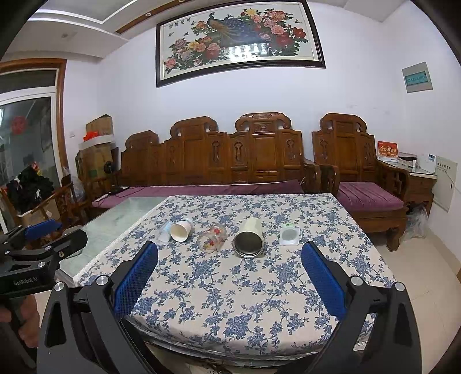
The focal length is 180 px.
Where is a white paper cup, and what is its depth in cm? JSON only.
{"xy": [180, 231], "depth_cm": 60.7}
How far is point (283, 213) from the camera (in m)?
0.750
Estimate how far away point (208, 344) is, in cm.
26.9
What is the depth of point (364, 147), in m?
1.308
